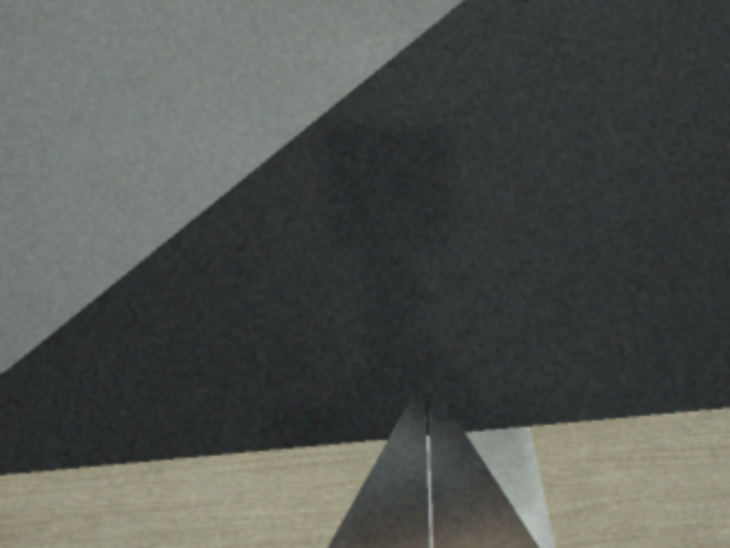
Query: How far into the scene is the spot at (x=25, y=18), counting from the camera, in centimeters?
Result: About 23.3 cm.
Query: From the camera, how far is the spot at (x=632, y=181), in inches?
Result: About 9.9 in.
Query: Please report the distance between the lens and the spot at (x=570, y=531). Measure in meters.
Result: About 1.765 m.
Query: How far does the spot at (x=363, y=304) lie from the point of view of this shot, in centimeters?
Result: About 29.2 cm.
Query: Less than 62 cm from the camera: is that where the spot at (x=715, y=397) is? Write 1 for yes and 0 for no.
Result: 1
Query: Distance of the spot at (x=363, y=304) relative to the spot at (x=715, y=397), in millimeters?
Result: About 182 mm.
